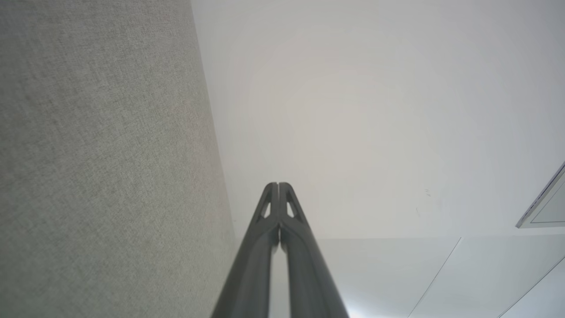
Checking the spot at (211, 205) against the spot at (404, 114), the one with less depth is the spot at (211, 205).
Along the camera's viewing axis, the spot at (383, 33) is 421 mm out.
Comparing how far the spot at (75, 182) and the spot at (363, 100) are from the camera, the nearer is the spot at (75, 182).
The 3D distance between the spot at (240, 138) and the spot at (77, 47) comes to 462 mm.
In this image, the depth of the spot at (240, 138) is roughly 597 mm.
The spot at (77, 47) has a depth from the camera of 136 mm.
The direct distance between the spot at (383, 33) and the spot at (404, 114) works out to 178 mm.
